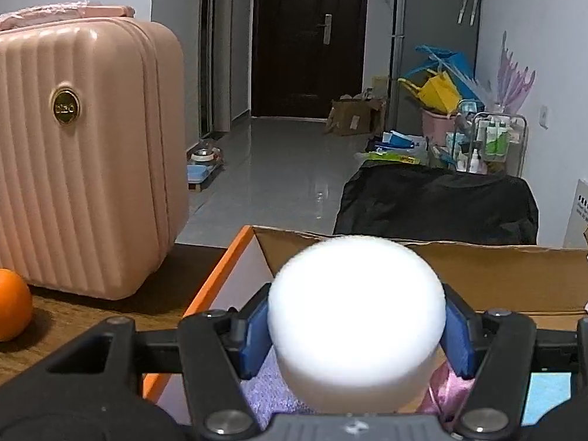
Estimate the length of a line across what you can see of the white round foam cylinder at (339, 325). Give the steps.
Actual size ~ 5.2 cm
Endpoints: (269, 325), (445, 325)
Apparent size = 445 - 269 = 176 px
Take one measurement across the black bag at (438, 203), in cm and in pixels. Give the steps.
Actual size ~ 49.6 cm
Endpoints: (341, 196), (538, 212)
Apparent size = sqrt((538 - 341)**2 + (212 - 196)**2) = 198 px
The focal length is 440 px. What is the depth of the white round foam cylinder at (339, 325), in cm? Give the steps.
Distance from the camera = focal length * actual size / apparent size = 440 * 5.2 / 176 = 13.0 cm
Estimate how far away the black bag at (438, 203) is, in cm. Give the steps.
Distance from the camera = focal length * actual size / apparent size = 440 * 49.6 / 198 = 110.2 cm
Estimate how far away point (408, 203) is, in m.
1.13
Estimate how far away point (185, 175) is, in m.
0.42
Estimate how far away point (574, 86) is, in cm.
138.8
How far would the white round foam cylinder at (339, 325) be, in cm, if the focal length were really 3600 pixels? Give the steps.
Distance from the camera = focal length * actual size / apparent size = 3600 * 5.2 / 176 = 106.4 cm
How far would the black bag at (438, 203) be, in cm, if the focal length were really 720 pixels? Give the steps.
Distance from the camera = focal length * actual size / apparent size = 720 * 49.6 / 198 = 180.4 cm
